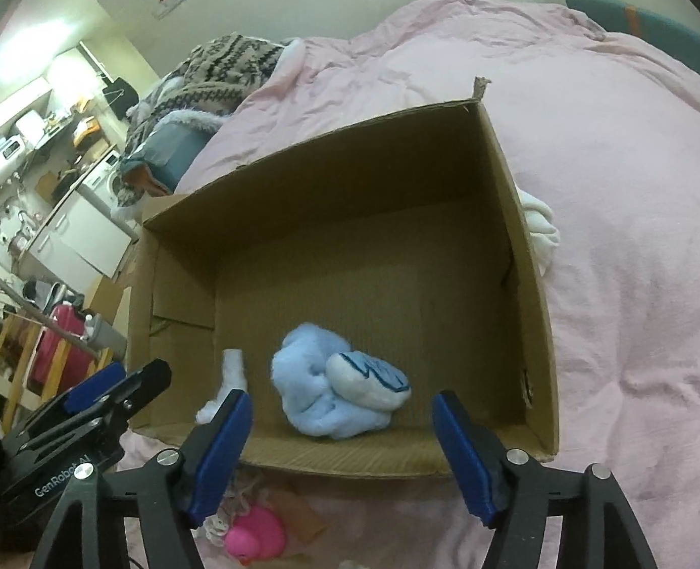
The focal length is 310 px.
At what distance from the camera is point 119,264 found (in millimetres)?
2198

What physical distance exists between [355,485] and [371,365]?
9.1 centimetres

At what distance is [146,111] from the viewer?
2.591 feet

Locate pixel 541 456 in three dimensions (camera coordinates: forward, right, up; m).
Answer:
(0.094, 0.079, -0.067)

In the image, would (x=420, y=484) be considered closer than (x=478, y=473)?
No

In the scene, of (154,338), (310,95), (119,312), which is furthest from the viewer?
(119,312)

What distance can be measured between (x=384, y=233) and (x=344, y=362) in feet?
0.405

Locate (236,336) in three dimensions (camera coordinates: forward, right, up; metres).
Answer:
(0.287, -0.111, -0.050)

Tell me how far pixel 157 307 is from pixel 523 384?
11.37 inches

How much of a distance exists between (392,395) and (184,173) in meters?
0.602

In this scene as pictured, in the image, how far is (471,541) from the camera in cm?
12.7

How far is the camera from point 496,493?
5.9 cm

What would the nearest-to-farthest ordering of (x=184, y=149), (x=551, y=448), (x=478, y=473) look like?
(x=478, y=473), (x=551, y=448), (x=184, y=149)

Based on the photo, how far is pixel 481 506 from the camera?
0.060m

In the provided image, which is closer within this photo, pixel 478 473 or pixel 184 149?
pixel 478 473

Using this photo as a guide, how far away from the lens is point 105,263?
204.7cm

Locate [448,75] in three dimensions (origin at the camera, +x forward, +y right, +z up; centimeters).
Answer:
(58.6, 22.9, 49.8)

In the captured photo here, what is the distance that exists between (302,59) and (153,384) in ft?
3.545

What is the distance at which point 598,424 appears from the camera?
14.1 centimetres

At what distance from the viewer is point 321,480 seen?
0.634 feet

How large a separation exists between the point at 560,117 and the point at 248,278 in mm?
487

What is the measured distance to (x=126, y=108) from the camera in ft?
7.030

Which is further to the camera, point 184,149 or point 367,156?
point 184,149
